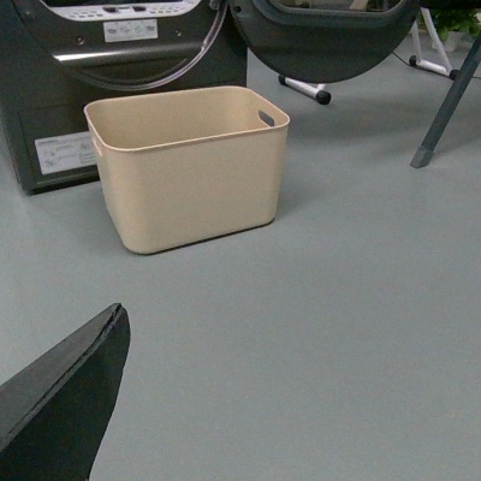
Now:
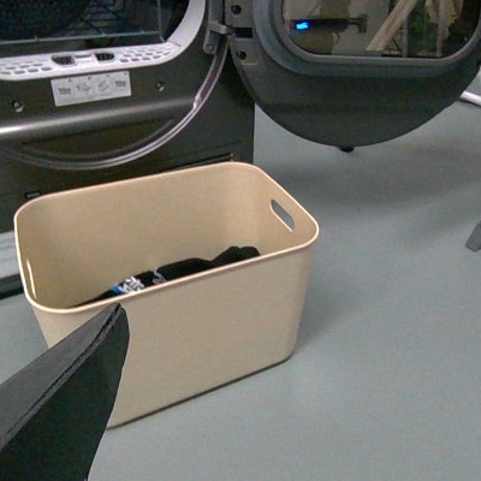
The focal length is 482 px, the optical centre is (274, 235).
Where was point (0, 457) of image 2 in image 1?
on the gripper
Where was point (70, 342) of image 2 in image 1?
on the gripper
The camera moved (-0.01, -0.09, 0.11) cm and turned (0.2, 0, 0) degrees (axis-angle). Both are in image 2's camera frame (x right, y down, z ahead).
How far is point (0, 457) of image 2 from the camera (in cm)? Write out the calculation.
Same point in image 1: it moves with the camera, so can't triangulate
Depth ≈ 6.2 cm
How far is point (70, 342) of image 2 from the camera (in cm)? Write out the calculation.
Same point in image 1: it moves with the camera, so can't triangulate
Depth ≈ 8.4 cm
